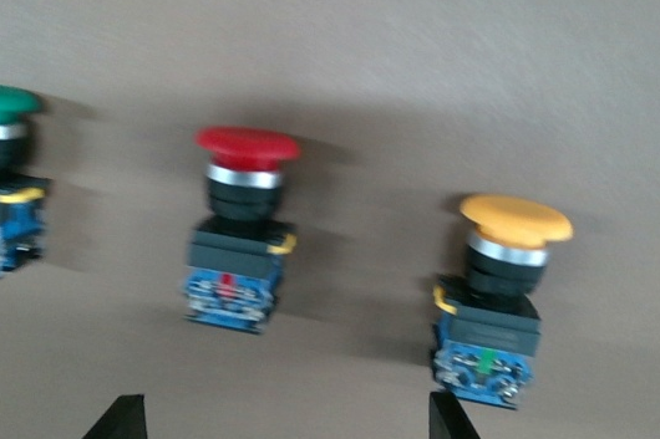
[request] Rotate the picture 90 degrees clockwise: which edge, bottom or top, is the yellow button at (513, 223) now closer to?
[reply] bottom
[request] Suppose the robot spins its wrist half a turn around the camera's viewing axis. Would the red button at (245, 149) then appear right or left of the yellow button at (513, 223)?
[reply] right
